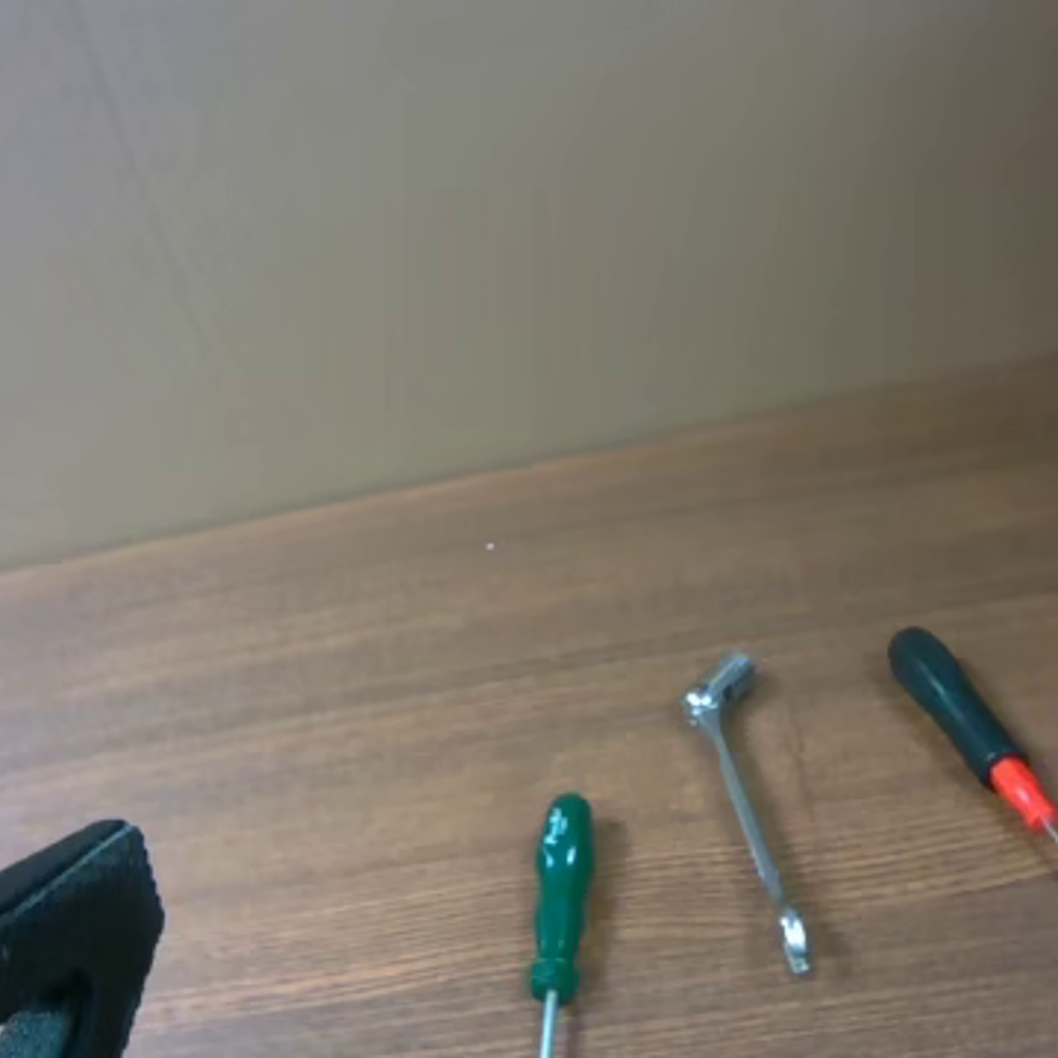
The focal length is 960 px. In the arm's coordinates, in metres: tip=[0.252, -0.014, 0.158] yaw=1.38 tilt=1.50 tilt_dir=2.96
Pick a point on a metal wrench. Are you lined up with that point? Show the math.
Metal wrench: pixel (745, 800)
Going straight down, the gripper lands: below the picture
Error right in the picture ≈ 0.012 m
Error up in the picture ≈ 0.170 m
Picture right, in the arm's axes = (cos(yaw), sin(yaw)) = (cos(1.38), sin(1.38)) = (0.190, 0.982)
Picture up, in the arm's axes = (-sin(yaw), cos(yaw)) = (-0.982, 0.190)
Move = error right * picture right + error up * picture up = 0.012 * (0.190, 0.982) + 0.170 * (-0.982, 0.190) = (-0.165, 0.044) m
Goal = tip + move = (0.252, -0.014) + (-0.165, 0.044) = (0.087, 0.030) m
Distance to move = sqrt((-0.165)^2 + 0.044^2) = 0.171 m
Lined up (within 0.02 m)? 0.171 >= 0.02, so no
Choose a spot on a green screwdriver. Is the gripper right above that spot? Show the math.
Green screwdriver: pixel (559, 889)
Going straight down, the gripper lands: below the picture
Error right in the picture ≈ -0.049 m
Error up in the picture ≈ 0.140 m
Picture right, in the arm's axes = (cos(yaw), sin(yaw)) = (cos(1.38), sin(1.38)) = (0.190, 0.982)
Picture up, in the arm's axes = (-sin(yaw), cos(yaw)) = (-0.982, 0.190)
Move = error right * picture right + error up * picture up = -0.049 * (0.190, 0.982) + 0.140 * (-0.982, 0.190) = (-0.147, -0.022) m
Goal = tip + move = (0.252, -0.014) + (-0.147, -0.022) = (0.105, -0.036) m
Distance to move = sqrt((-0.147)^2 + (-0.022)^2) = 0.149 m
Lined up (within 0.02 m)? 0.149 >= 0.02, so no
